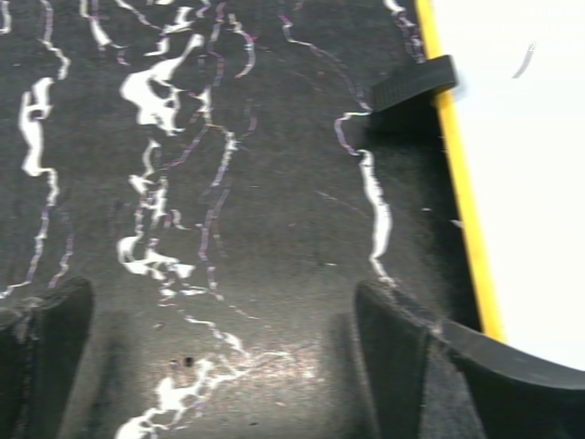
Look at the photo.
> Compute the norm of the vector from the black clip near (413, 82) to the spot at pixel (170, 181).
Approx. 0.103 meters
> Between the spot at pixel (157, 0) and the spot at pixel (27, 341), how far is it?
Approx. 0.194 meters
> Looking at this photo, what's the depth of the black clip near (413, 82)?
Approx. 0.184 meters
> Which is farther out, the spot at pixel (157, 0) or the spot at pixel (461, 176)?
The spot at pixel (157, 0)
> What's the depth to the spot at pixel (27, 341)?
Approx. 0.098 meters
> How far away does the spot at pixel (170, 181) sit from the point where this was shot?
Approx. 0.192 meters
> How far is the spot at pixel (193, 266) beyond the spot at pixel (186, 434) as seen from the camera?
Approx. 0.025 meters
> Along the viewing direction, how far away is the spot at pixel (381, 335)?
Approx. 0.124 meters
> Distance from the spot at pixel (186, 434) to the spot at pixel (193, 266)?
Approx. 0.060 meters
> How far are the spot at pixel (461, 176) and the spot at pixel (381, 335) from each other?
Approx. 0.078 meters
